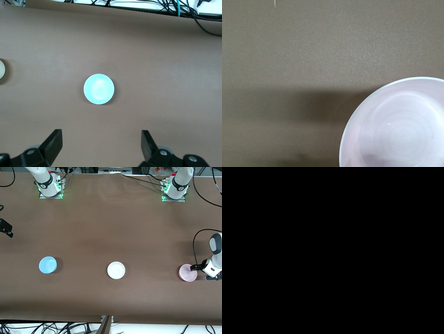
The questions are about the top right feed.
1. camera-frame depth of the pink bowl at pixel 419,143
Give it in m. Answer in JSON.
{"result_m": 0.185}
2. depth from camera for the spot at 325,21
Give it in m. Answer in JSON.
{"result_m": 0.188}
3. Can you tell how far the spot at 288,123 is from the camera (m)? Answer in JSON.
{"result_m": 0.196}
